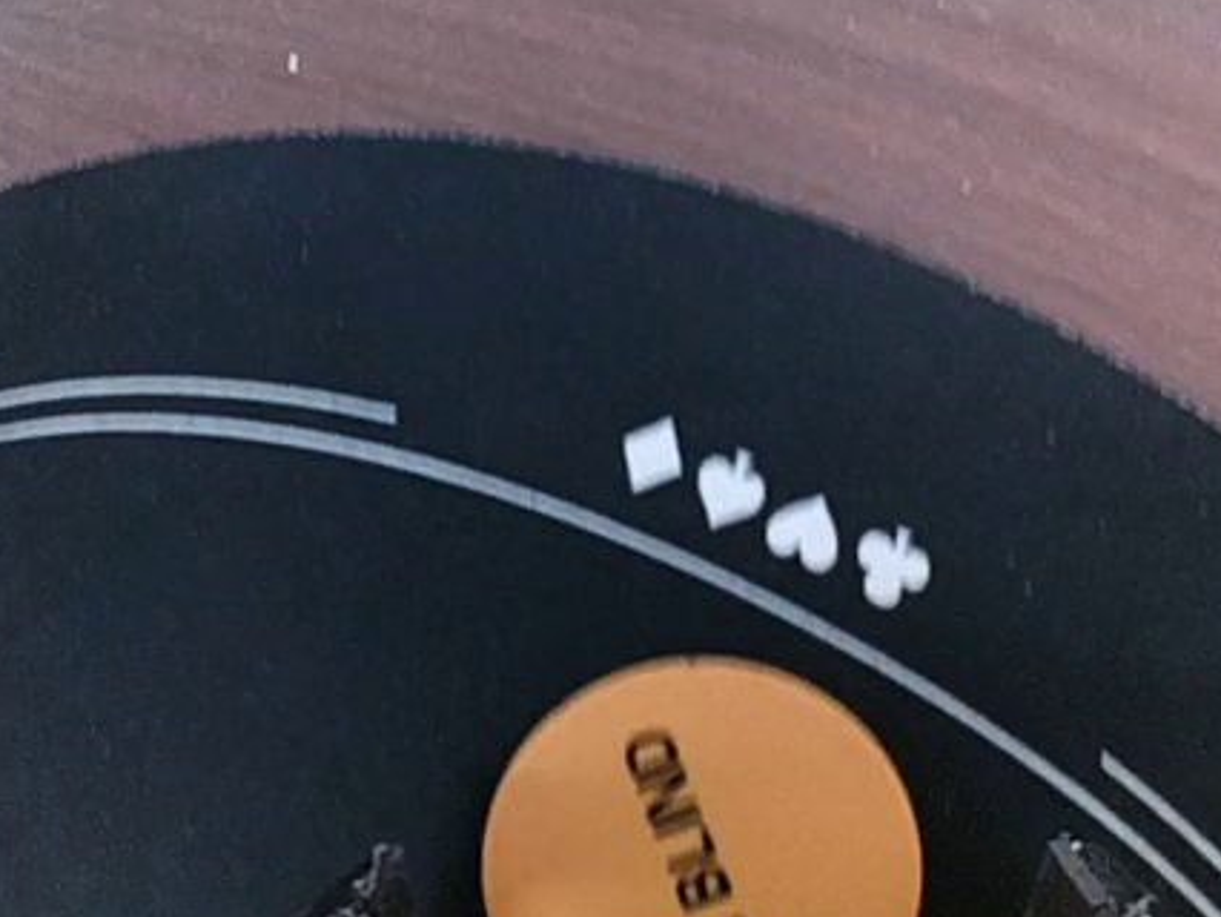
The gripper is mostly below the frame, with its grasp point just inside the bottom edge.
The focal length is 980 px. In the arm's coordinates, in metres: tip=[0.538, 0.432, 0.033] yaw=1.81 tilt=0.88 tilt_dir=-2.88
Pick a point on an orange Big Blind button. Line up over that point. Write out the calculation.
Orange Big Blind button: pixel (706, 878)
Where the gripper would land: (732, 909)
Offset right in the picture: about -0.003 m
Offset up in the picture: about 0.004 m
Picture right, in the arm's axes = (cos(yaw), sin(yaw)) = (cos(1.81), sin(1.81)) = (-0.237, 0.972)
Picture up, in the arm's axes = (-sin(yaw), cos(yaw)) = (-0.972, -0.237)
Move = offset right * picture right + offset up * picture up = -0.003 * (-0.237, 0.972) + 0.004 * (-0.972, -0.237) = (-0.003, -0.004) m
Goal = tip + move = (0.538, 0.432) + (-0.003, -0.004) = (0.535, 0.428) m
Length of the move = sqrt((-0.003)^2 + (-0.004)^2) = 0.005 m
Lined up already (within 0.02 m)? 0.005 < 0.02, so yes
